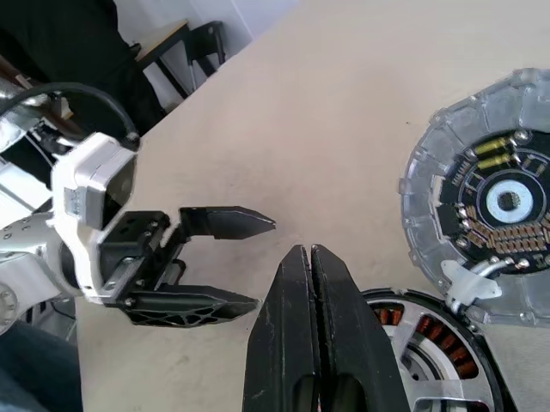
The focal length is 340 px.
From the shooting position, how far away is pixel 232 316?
191mm

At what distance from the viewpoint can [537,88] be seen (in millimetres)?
102

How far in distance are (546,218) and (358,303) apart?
7.9cm

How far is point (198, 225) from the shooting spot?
25.3 centimetres

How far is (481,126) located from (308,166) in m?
0.20

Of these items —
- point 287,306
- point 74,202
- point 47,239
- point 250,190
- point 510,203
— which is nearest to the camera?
point 287,306

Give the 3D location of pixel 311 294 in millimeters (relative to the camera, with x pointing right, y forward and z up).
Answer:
(9, 76, -20)

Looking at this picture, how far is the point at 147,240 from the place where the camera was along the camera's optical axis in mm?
200

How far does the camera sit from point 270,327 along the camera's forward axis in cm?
6.7

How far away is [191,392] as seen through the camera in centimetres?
21.6

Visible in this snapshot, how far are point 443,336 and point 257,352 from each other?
10.0cm

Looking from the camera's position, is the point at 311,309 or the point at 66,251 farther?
the point at 66,251

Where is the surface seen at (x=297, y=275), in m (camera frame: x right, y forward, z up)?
(0.007, 0.080, -0.017)

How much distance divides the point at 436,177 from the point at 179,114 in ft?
1.92

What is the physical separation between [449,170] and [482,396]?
81mm

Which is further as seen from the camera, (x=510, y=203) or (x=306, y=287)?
(x=510, y=203)

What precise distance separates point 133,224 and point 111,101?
0.09m

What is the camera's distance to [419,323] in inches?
5.42

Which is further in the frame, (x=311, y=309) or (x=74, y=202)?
(x=74, y=202)

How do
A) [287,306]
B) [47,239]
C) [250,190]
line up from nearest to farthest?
[287,306]
[47,239]
[250,190]

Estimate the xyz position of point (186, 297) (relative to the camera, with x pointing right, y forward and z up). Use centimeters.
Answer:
(-4.6, 18.7, -5.1)

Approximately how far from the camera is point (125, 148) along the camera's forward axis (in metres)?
0.20

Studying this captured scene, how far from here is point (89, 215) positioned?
7.20 inches
